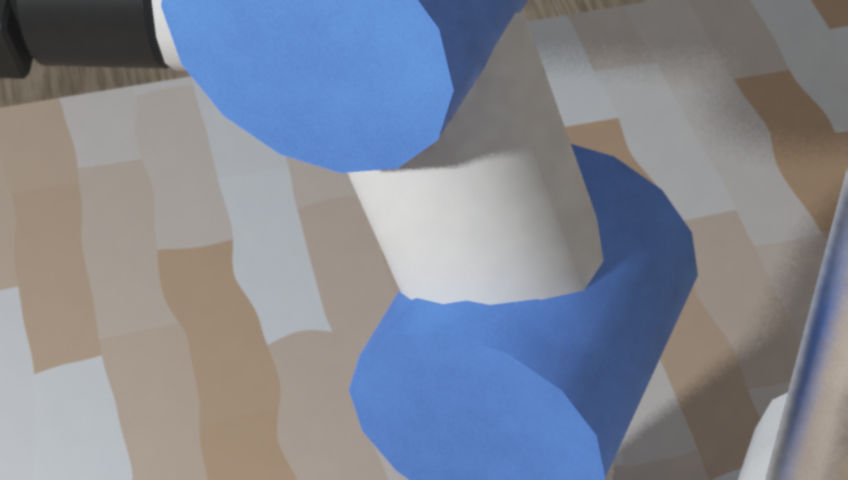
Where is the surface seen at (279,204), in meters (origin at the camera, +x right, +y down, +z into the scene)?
(-0.064, -0.016, 0.793)

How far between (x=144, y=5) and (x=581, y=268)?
159 mm

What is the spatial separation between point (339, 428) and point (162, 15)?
0.22 meters

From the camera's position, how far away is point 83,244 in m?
0.78

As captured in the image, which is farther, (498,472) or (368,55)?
(498,472)

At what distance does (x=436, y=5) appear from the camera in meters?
0.41

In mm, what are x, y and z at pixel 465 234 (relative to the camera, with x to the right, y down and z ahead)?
(11, -1, 469)

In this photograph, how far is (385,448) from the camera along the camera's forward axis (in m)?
0.52

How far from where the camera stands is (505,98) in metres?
0.45

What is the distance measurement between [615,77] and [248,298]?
0.720 feet

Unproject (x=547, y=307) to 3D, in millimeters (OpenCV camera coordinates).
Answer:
(34, 18, 484)

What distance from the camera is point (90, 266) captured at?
76.6 cm

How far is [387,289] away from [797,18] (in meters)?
0.27

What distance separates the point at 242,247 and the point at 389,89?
0.36 m

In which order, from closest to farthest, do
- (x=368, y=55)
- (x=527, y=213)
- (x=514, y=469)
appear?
(x=368, y=55) → (x=527, y=213) → (x=514, y=469)

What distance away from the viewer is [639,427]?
2.304 feet

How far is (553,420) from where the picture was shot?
48.2 centimetres

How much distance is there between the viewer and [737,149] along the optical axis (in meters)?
0.82

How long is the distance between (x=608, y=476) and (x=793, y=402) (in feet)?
0.45

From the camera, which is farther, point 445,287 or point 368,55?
point 445,287

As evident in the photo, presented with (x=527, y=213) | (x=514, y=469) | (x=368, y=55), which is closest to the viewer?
(x=368, y=55)

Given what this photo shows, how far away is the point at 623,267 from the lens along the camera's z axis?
503 mm

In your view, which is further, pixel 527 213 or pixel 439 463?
pixel 439 463
